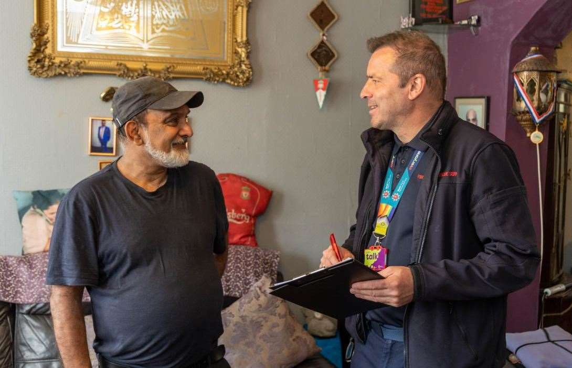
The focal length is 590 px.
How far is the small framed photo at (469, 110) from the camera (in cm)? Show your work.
Endpoints: (455, 108), (488, 108)
Physical size ≈ 19.4 cm
Size in pixels = 488 − 455 = 33 px
Depth = focal length × physical size ÷ size in pixels = 590 × 19.4 ÷ 33 = 346.8 cm
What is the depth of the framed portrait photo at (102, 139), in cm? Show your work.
Endpoints: (101, 117), (101, 155)
Physical size ≈ 21.6 cm
Size in pixels = 155 − 117 = 38 px
Depth = focal length × physical size ÷ size in pixels = 590 × 21.6 ÷ 38 = 335.4 cm
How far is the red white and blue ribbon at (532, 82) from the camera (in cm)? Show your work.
Endpoints: (534, 47), (536, 125)
Physical size ≈ 40.9 cm
Size in pixels = √((536 − 534)² + (125 − 47)²) = 78 px
Depth = focal length × physical size ÷ size in pixels = 590 × 40.9 ÷ 78 = 309.4 cm
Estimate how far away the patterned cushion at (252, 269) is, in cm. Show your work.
Endpoints: (223, 273), (277, 273)
Physical size ≈ 30.3 cm
Size in pixels = 277 − 223 = 54 px
Depth = focal length × physical size ÷ size in pixels = 590 × 30.3 ÷ 54 = 331.1 cm
